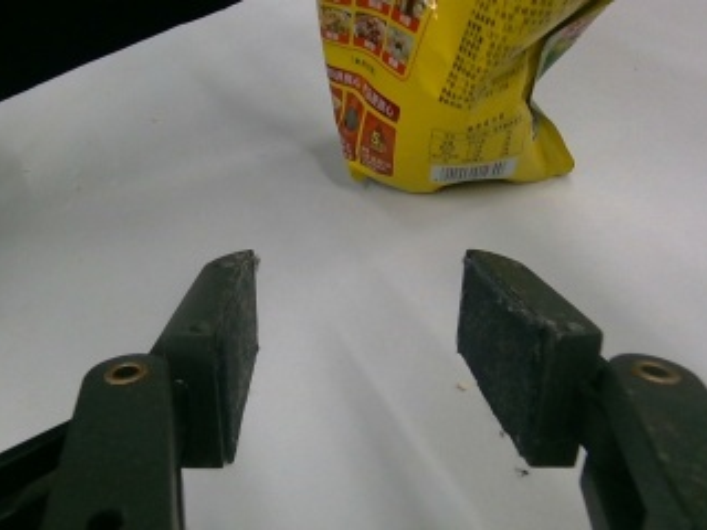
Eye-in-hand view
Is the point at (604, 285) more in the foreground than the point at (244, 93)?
Yep.
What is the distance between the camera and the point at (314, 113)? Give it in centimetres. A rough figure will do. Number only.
27
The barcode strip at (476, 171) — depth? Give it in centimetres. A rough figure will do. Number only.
19
